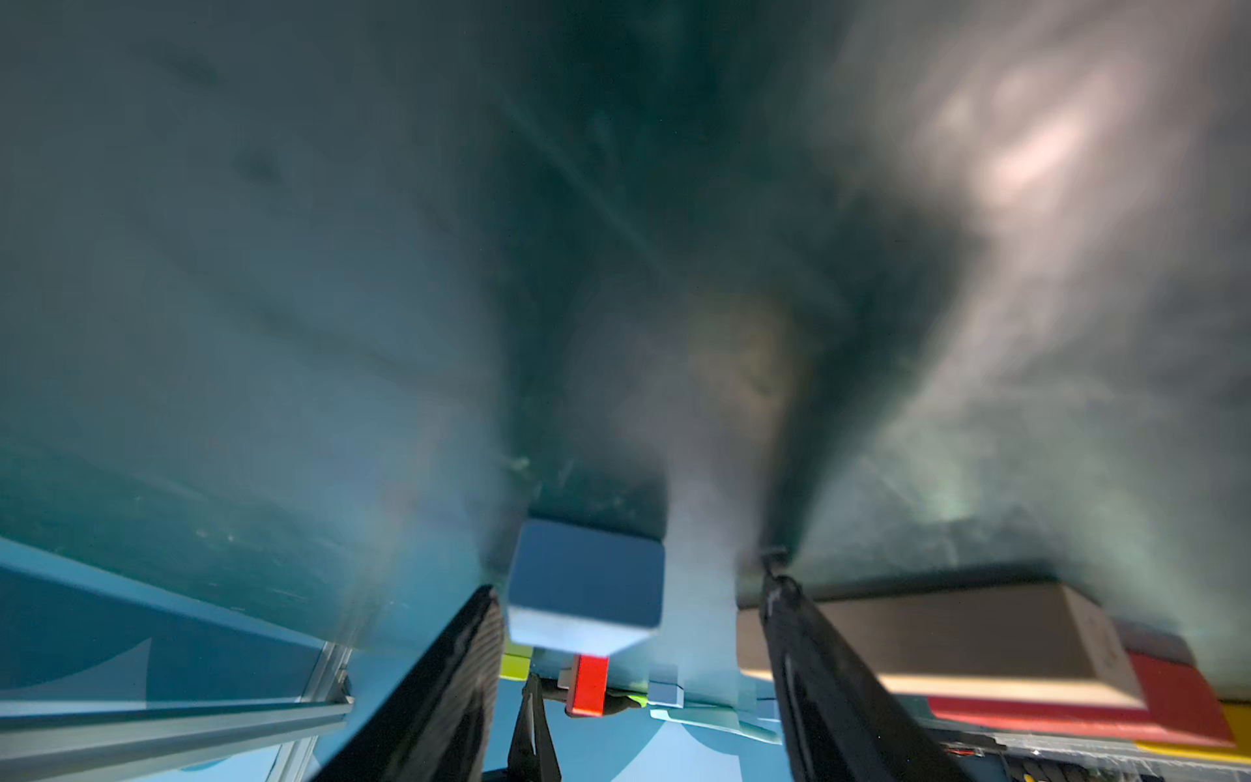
width of the light blue block in scene = 3 centimetres
distance from camera to the light blue block = 8 centimetres
